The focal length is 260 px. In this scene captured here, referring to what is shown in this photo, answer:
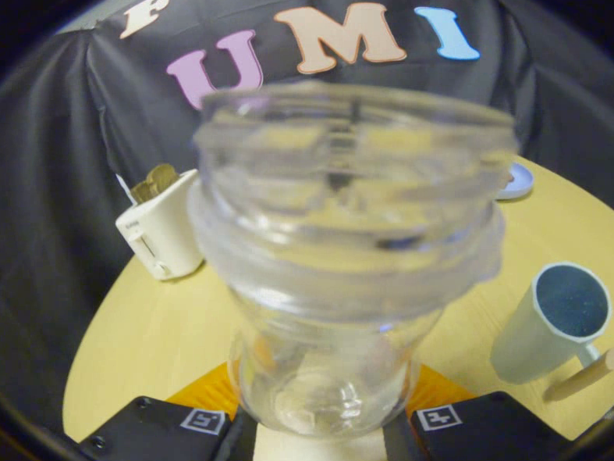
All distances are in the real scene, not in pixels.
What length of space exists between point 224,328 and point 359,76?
77.9 centimetres

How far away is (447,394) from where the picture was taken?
7.6 cm

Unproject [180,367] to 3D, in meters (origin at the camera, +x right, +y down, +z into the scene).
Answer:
(-0.162, 0.189, 0.246)

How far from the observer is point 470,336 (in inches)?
7.83

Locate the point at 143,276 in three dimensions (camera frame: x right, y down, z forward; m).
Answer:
(-0.360, 0.104, 0.469)

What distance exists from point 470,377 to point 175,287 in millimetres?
449

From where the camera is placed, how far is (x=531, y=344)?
0.367 feet

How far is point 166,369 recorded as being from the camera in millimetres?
247

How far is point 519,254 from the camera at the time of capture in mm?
262

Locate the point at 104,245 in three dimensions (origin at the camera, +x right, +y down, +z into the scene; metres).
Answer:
(-0.677, 0.037, 0.652)

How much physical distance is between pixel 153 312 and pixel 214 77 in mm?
718

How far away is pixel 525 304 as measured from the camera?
0.417 ft

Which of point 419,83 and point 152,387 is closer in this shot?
point 152,387

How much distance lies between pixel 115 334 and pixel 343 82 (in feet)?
2.899

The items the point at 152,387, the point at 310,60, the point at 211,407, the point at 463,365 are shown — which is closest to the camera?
the point at 211,407

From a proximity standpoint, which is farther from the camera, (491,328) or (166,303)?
(166,303)

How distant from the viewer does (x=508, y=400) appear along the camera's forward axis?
0.051 metres

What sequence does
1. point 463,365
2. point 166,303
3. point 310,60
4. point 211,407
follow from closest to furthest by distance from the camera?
point 211,407
point 463,365
point 166,303
point 310,60

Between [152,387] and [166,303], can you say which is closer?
[152,387]

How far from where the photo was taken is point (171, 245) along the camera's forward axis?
37.7 centimetres

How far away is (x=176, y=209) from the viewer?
1.273 feet

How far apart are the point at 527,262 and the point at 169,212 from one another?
535mm

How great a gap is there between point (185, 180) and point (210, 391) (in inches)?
16.73
